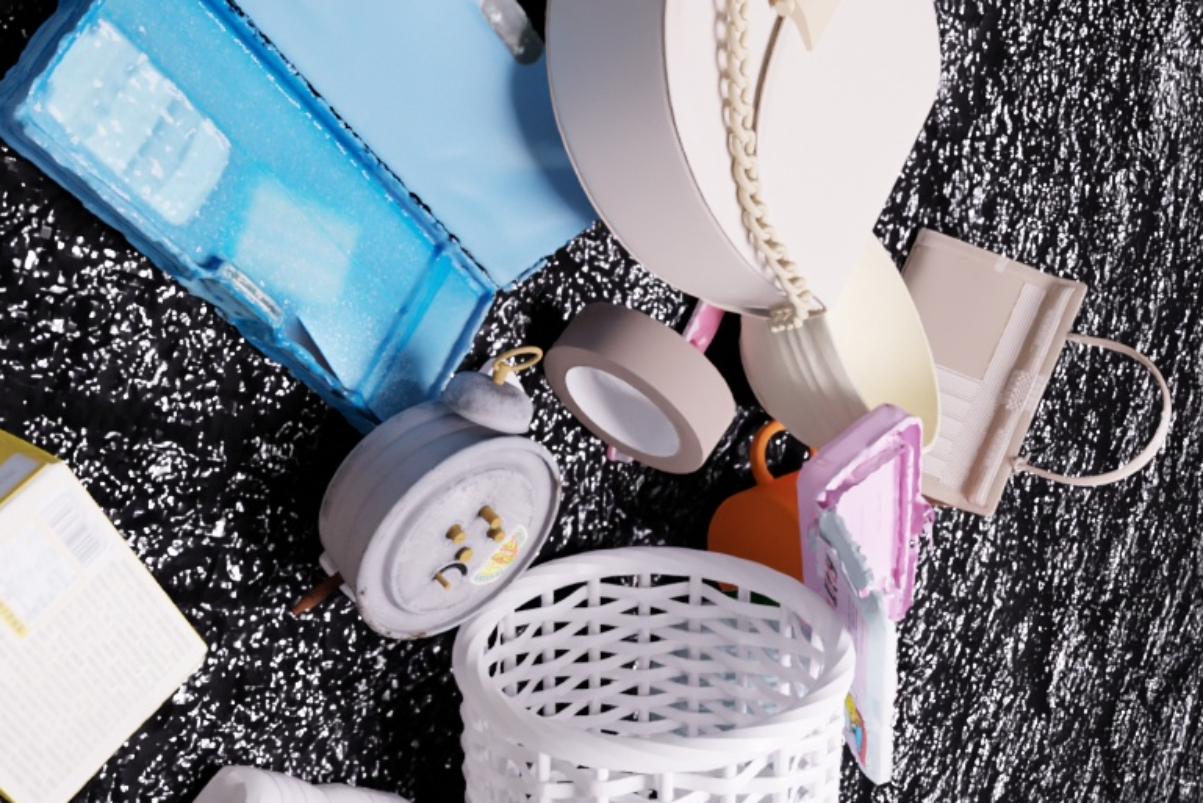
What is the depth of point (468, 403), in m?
0.661
